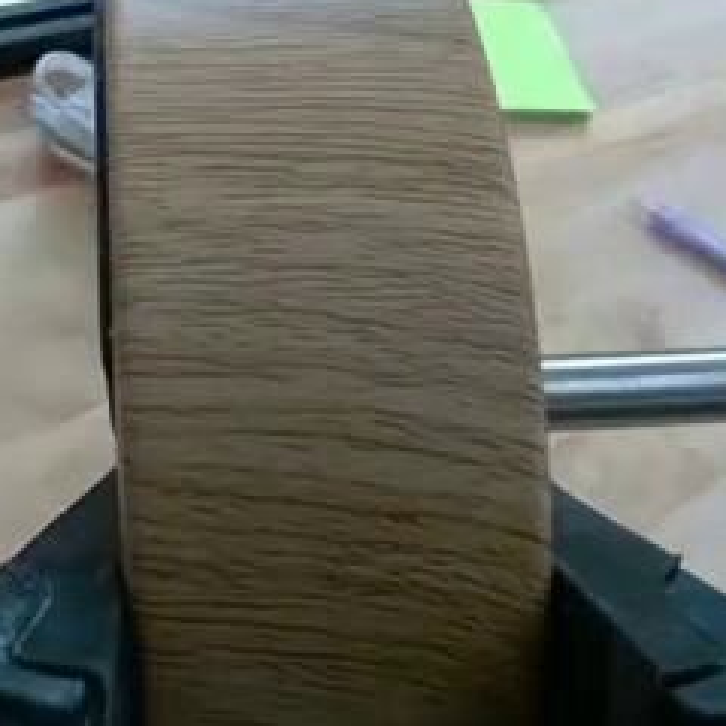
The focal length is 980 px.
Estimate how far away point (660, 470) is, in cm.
39.2
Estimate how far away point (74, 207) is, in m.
0.371
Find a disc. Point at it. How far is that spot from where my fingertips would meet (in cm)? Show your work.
Where the fingertips would meet: pixel (327, 495), depth ≈ 11.0 cm
Disc: pixel (319, 346), depth ≈ 7.8 cm
Ahead = object depth − fingertip depth = 7.8 − 11.0 = -3.2 cm
Right of the fingertips ≈ -0.4 cm
Down from the fingertips ≈ -1.7 cm
Straight-line distance = √(ahead² + right² + down²) = √((-3.2)² + (-0.4)² + (-1.7)²) = 3.6 cm
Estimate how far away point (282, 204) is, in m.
0.082
